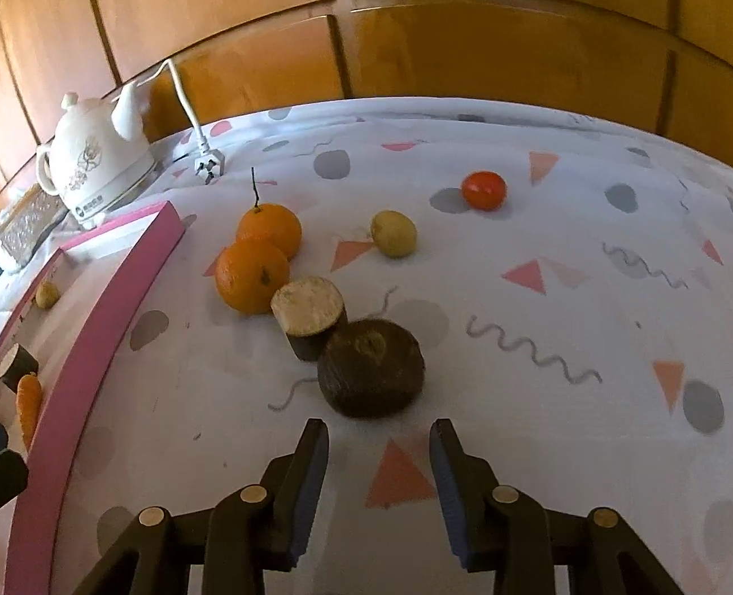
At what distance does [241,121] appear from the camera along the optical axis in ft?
1.251

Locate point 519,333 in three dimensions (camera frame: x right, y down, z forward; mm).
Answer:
(72, 16, 151)

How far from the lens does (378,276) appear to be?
19.0 cm

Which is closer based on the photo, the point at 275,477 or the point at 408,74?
the point at 275,477

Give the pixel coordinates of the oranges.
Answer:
[252,275]

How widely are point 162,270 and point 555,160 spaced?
0.299 m

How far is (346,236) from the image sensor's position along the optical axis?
8.62 inches

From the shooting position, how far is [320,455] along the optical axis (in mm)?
99

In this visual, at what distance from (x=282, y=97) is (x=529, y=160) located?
325 millimetres

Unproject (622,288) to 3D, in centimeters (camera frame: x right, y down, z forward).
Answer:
(14.6, -0.9, 16.1)

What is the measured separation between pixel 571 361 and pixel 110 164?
0.503 metres

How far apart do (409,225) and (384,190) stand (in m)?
0.074

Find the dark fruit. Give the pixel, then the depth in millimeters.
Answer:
(370,367), 125 millimeters

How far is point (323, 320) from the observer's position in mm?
145

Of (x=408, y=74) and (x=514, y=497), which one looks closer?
(x=514, y=497)

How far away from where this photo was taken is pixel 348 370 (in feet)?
0.412

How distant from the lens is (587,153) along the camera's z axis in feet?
0.871

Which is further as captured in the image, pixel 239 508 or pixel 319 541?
pixel 319 541

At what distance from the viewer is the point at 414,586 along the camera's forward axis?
3.26 inches
